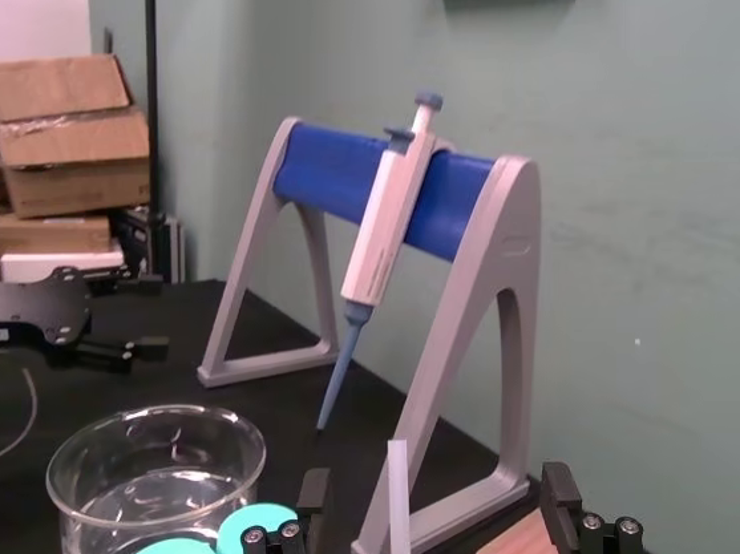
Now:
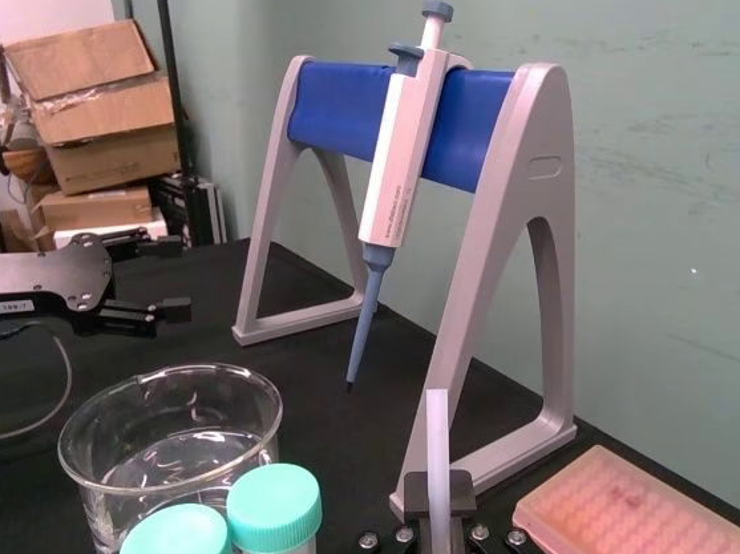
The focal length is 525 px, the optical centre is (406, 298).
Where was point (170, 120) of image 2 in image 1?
[142, 154]
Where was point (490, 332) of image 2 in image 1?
[446, 388]
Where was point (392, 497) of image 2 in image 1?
[354, 545]
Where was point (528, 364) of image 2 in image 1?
[484, 420]
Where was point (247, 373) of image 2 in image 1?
[234, 417]
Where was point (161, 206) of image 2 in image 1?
[120, 238]
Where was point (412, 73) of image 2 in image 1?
[403, 152]
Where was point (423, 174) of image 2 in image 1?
[405, 240]
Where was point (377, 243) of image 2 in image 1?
[358, 300]
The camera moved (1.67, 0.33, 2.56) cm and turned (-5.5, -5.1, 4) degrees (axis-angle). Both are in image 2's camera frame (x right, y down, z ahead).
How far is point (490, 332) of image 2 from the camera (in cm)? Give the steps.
In image 1: (446, 388)
Lens distortion: small
With the camera's turn undone = (446, 388) rotated by (5.5, 5.1, -4) degrees = (497, 333)
Disparity in x = 497 - 490 = 7 px, too small to triangulate
Estimated depth ≈ 88.0 cm
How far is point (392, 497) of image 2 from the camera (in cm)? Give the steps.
In image 1: (354, 545)
Lens distortion: small
With the camera's turn undone = (354, 545) rotated by (5.5, 5.1, -4) degrees = (417, 487)
Disparity in x = 417 - 392 = 25 px
Pixels from centre = 417 - 406 = 11 px
Depth = (focal length · move right - pixels from centre · move ahead) / disparity = (525 · 1.67 - 11 · 2.56) / 25 = (876.75 - 28.16) / 25 = 848.59 / 25 = 33.9 cm
